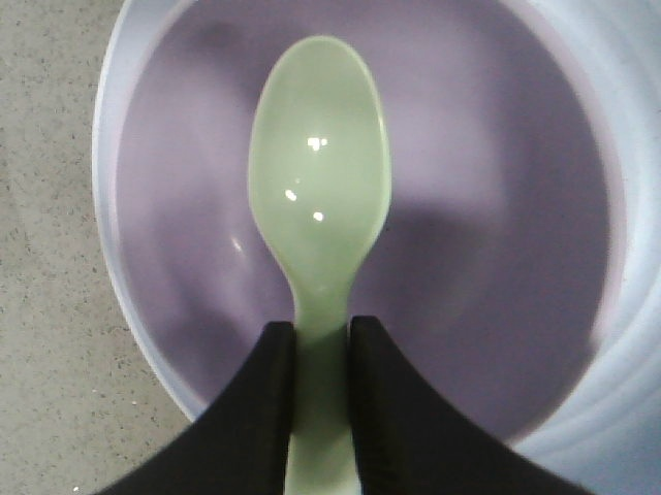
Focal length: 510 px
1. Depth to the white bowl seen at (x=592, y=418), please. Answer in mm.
151 millimeters
